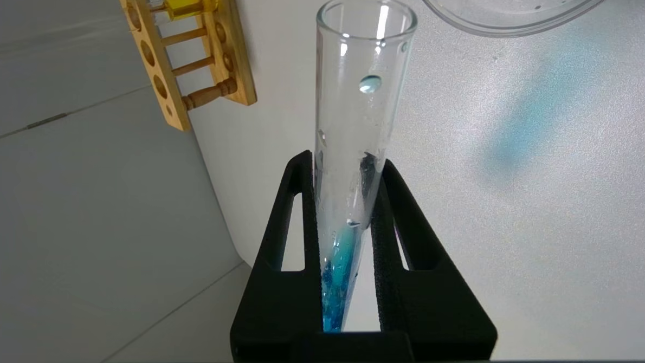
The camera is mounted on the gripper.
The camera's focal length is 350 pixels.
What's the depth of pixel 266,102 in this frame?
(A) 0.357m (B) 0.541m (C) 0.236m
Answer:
A
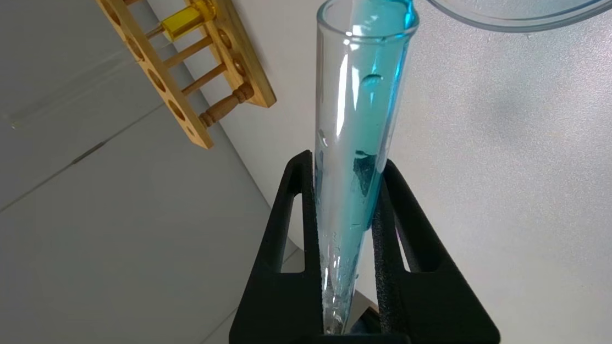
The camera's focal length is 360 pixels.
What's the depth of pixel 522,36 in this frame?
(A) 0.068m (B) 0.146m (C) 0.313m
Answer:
B
